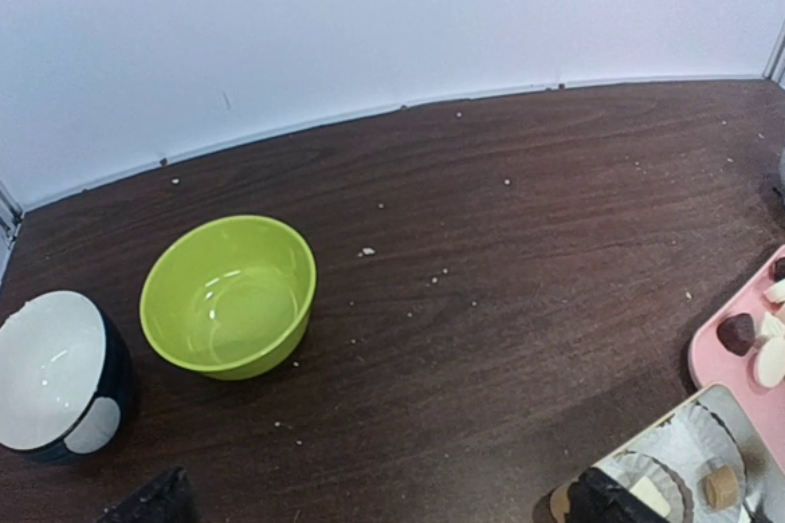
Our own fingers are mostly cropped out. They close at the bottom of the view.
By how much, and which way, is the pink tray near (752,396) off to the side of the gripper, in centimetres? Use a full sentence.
I need to move sideways to line up with the pink tray near (752,396), and the move is 26.0 cm to the right.
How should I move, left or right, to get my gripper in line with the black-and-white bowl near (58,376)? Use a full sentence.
Relative to my fingers, the black-and-white bowl near (58,376) is on my left.
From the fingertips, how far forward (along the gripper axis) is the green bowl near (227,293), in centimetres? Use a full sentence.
The approach depth from the fingertips to the green bowl near (227,293) is about 20.6 cm.
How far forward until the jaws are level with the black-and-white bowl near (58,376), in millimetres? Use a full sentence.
Ignoring sideways offset, the black-and-white bowl near (58,376) is ahead of the fingertips along the gripper's pointing direction by 138 mm.
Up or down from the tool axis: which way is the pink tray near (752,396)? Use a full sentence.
In the gripper's frame, the vertical direction toward the pink tray near (752,396) is down.
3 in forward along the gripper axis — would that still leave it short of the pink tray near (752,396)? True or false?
True
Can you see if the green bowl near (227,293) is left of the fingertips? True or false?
True
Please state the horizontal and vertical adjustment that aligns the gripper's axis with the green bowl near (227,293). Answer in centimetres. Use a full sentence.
In gripper coordinates, pointing the fingers straight at the green bowl near (227,293) calls for a shift of 10.8 cm to the left and 5.6 cm down.
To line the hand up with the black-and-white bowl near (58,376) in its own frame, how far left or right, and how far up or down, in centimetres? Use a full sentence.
The alignment correction needed for the black-and-white bowl near (58,376) in the tool frame is 22.9 cm to the left and 9.1 cm down.
